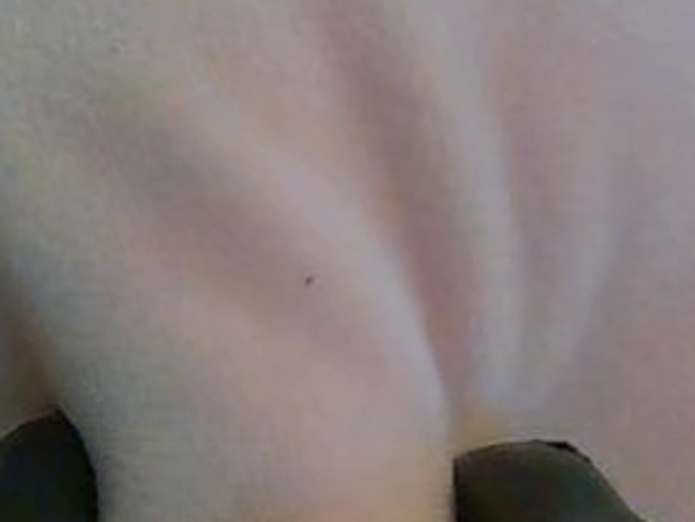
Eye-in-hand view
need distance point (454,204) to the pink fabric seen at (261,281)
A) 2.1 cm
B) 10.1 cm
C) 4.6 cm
A
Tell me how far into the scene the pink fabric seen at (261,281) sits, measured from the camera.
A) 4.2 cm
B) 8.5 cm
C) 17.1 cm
B
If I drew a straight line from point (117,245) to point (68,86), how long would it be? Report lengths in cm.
1.4 cm
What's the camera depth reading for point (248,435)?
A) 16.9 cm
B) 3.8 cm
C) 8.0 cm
C
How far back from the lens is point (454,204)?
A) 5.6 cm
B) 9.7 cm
B
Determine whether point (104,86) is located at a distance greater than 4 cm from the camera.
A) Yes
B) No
A
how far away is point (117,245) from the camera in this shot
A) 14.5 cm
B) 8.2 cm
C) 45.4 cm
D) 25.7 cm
B
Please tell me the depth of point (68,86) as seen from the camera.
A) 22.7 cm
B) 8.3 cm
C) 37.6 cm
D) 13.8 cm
B
